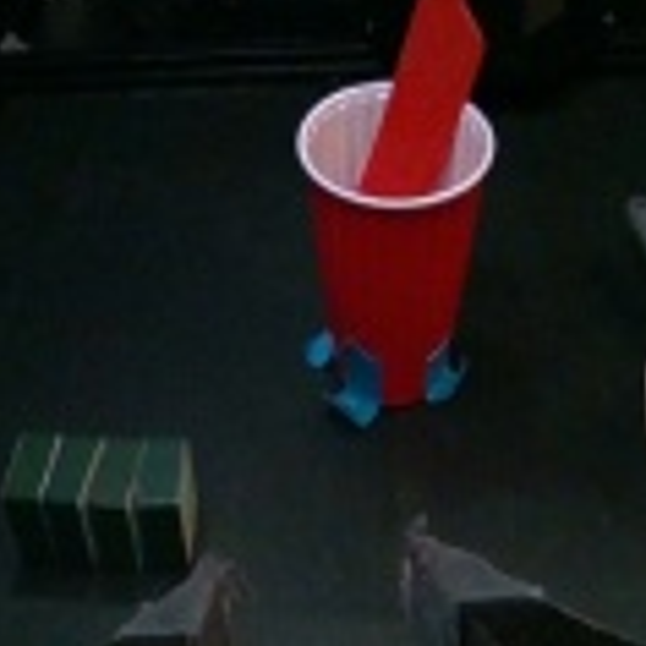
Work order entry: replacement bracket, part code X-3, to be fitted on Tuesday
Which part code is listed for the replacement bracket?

X-3

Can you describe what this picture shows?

A red cup with a white rim and blue pieces around its base stands on a dark surface with a flat red object sticking out of it, while a row of green blocks sits to the left and two gripper fingers reach in from the bottom.

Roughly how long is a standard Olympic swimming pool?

An Olympic swimming pool is 50 metres long.

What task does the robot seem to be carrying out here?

It seems to be a tabletop pick-and-place task, though the exact goal isn't clear.

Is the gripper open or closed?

The gripper is open, with a clear gap between its fingers.

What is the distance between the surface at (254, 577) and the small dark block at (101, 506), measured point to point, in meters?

0.070 m

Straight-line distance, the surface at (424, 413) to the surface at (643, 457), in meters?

0.104 m

